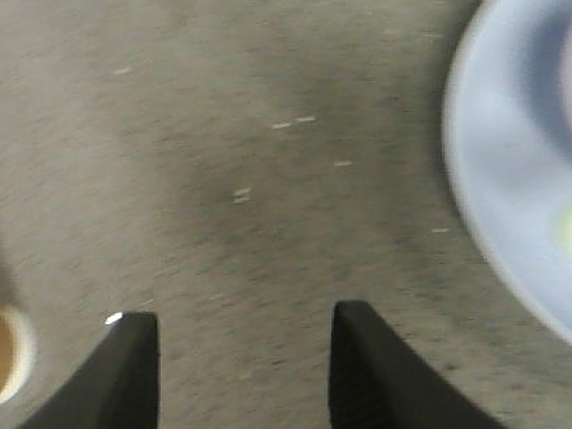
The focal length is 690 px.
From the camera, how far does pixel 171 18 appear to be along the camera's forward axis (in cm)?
42.5

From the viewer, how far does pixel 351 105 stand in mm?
370

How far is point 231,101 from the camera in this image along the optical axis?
15.60 inches

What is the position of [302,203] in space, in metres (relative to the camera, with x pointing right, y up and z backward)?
(0.009, 0.006, -0.366)

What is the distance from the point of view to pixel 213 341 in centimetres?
36.3

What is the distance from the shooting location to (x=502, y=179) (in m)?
0.319

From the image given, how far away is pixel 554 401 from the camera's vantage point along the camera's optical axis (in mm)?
308

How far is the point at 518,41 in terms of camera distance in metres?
0.333

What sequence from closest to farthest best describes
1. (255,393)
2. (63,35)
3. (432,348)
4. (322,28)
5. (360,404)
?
(360,404), (432,348), (255,393), (322,28), (63,35)

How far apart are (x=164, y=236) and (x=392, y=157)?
13.4 centimetres

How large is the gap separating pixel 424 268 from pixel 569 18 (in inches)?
5.40

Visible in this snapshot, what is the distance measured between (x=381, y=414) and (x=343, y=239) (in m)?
0.262

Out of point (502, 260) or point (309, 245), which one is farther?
point (309, 245)

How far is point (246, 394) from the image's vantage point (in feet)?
1.150

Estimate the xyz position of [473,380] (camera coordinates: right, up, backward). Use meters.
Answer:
(0.083, -0.074, -0.319)

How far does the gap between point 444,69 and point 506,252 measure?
0.352 feet

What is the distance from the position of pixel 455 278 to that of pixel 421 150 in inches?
2.63

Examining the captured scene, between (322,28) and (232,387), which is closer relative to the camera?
(232,387)

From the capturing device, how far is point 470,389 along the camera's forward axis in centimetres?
31.9

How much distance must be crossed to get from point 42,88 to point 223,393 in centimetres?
23.5

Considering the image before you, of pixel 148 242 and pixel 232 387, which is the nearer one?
pixel 232 387

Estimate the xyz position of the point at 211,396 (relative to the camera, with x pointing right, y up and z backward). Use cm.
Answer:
(-3.8, -9.3, -35.6)

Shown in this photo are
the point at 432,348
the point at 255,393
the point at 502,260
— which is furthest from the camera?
the point at 255,393
